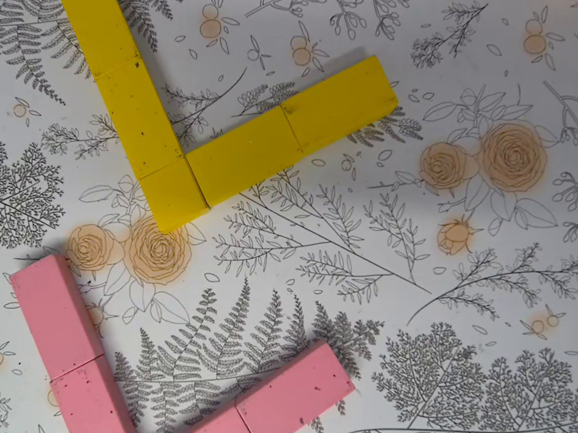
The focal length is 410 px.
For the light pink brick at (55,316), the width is 3 cm.
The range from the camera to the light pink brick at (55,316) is 23 cm.
